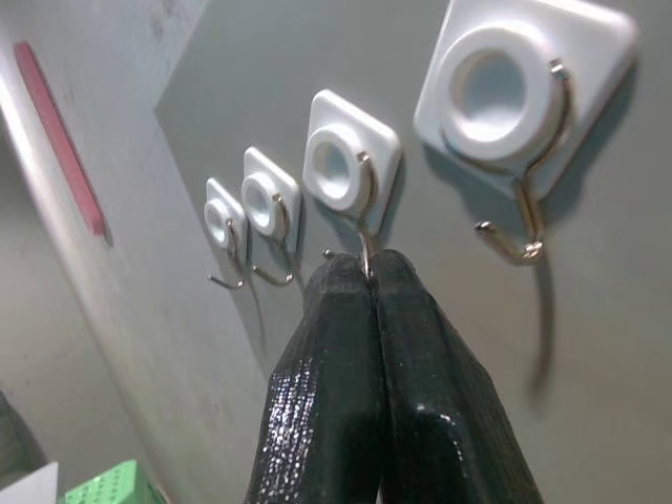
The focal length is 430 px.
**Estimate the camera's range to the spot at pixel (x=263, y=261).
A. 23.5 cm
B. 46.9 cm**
A

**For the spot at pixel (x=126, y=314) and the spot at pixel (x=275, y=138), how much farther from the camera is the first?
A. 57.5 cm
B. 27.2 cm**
A

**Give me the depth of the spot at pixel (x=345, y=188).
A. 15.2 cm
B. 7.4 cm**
A

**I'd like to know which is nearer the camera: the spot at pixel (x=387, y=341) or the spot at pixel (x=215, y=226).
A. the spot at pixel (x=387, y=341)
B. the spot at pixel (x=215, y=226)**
A

